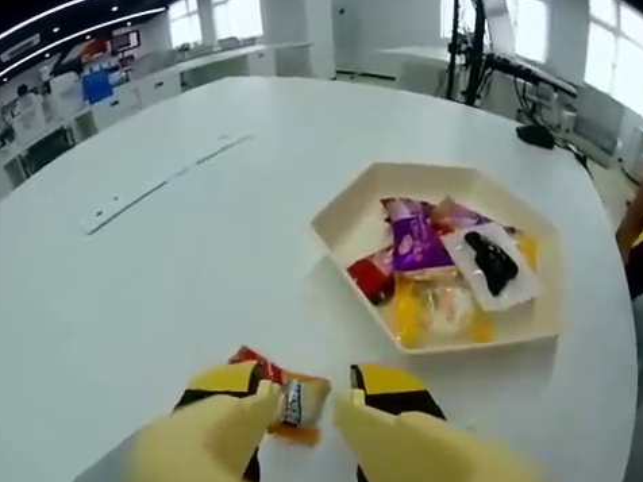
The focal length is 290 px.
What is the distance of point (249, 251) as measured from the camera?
230 mm

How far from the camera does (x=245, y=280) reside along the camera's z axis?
0.684 ft

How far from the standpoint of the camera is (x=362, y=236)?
0.762 feet

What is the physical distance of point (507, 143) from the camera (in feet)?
1.323

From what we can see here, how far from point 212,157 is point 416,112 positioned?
1.272 ft

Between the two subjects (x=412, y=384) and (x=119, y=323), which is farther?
(x=119, y=323)

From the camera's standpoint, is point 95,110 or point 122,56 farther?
point 122,56

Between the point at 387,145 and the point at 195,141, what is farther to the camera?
the point at 195,141

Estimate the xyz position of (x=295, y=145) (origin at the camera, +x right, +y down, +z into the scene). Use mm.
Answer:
(-36, -134, 383)

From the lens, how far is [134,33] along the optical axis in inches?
117.95

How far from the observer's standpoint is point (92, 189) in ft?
1.123

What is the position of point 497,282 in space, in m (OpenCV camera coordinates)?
(0.112, 0.026, 0.155)

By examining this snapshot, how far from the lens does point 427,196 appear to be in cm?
27.0

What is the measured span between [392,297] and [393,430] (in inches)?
4.82

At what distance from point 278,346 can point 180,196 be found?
22.6 centimetres

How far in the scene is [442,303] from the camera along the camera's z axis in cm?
15.2

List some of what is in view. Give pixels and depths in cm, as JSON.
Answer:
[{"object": "round white table", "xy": [104, 303], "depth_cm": 18.7}, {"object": "purple packet", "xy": [412, 239], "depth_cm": 18.4}, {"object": "thin strip", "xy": [165, 181], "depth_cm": 33.1}, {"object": "stand", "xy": [476, 33], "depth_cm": 58.5}, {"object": "cream hexagonal tray", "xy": [334, 224], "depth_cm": 22.0}]

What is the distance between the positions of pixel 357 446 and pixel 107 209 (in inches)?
14.80
